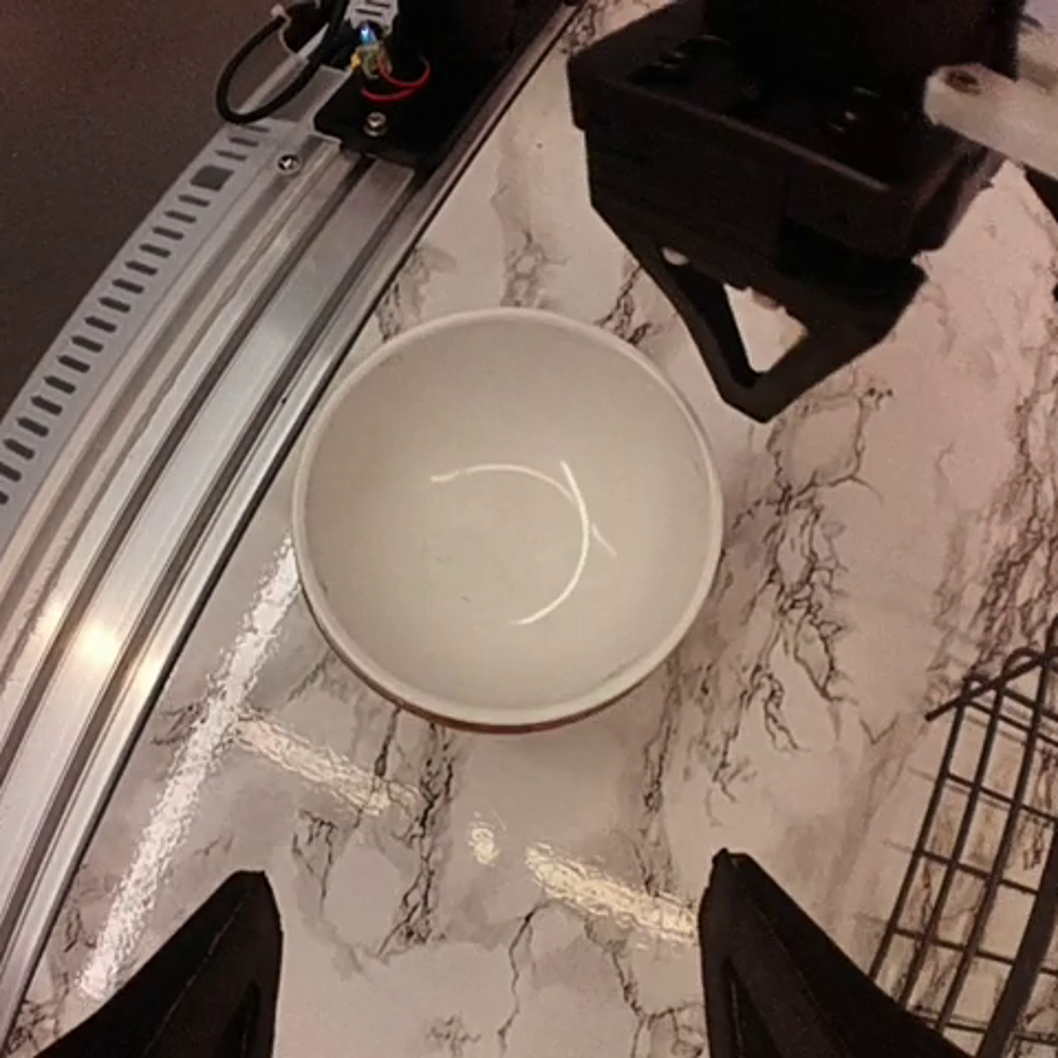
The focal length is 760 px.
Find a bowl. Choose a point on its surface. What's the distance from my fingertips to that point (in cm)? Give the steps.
Where the fingertips would meet: at (491, 903), depth ≈ 9.4 cm
Bowl: at (508, 490), depth ≈ 23.7 cm
Ahead = object depth - fingertip depth = 23.7 - 9.4 = 14.3 cm
Right of the fingertips ≈ 0.8 cm
Down from the fingertips ≈ -6.2 cm
Total distance = √(ahead² + right² + down²) = √(14.3² + 0.8² + (-6.2)²) = 15.6 cm
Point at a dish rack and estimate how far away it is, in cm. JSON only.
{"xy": [1043, 924], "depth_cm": 13.4}
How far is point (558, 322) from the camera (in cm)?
21.3
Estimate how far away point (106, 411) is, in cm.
29.1
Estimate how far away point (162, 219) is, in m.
0.324
